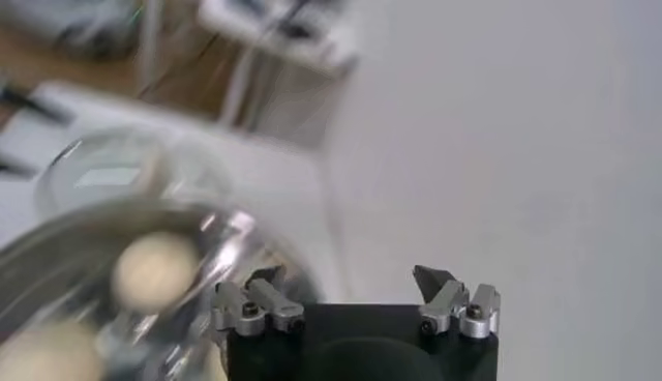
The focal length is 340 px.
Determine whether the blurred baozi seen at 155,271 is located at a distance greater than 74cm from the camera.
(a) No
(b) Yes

(a) No

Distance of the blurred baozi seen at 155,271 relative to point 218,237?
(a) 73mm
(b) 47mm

(a) 73mm

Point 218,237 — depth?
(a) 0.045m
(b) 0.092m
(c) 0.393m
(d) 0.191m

(c) 0.393m

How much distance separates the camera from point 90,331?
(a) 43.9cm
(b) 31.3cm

(b) 31.3cm

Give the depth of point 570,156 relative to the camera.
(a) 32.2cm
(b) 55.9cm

(a) 32.2cm

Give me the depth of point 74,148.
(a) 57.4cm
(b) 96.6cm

(a) 57.4cm

